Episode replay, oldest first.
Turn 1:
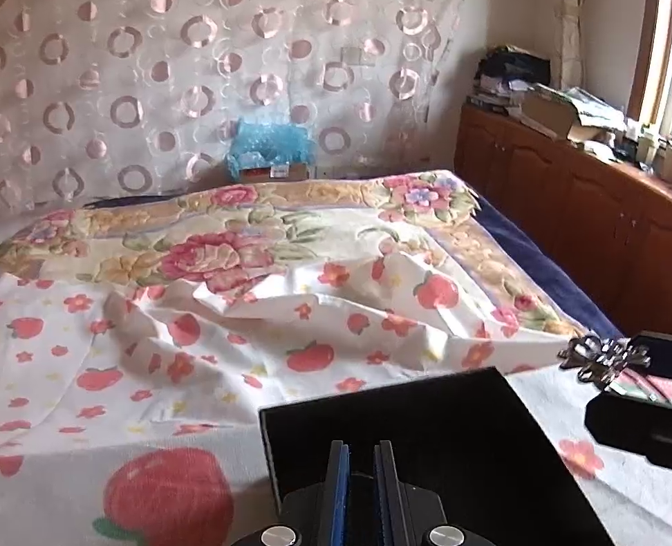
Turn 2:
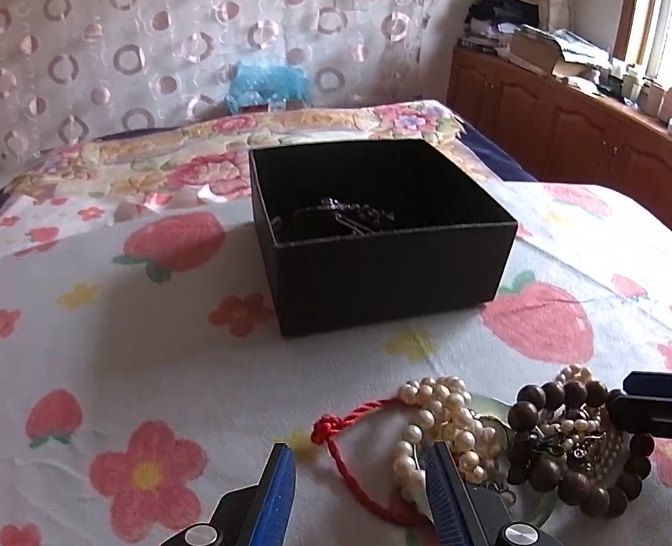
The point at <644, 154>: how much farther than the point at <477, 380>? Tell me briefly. 90.0 cm behind.
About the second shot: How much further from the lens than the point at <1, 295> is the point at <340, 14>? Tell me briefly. The gap is 151.0 cm.
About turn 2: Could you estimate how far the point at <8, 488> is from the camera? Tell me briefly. Approximately 13.4 cm.
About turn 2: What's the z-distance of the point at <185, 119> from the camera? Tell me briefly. The depth is 185.0 cm.
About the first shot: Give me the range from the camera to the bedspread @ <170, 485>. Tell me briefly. I'd say 19.8 cm.
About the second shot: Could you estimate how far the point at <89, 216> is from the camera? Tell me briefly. Somewhere near 84.4 cm.
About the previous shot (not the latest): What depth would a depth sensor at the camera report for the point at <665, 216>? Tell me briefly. Somewhere near 102.9 cm.
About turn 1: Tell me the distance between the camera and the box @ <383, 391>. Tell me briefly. It's 19.1 cm away.
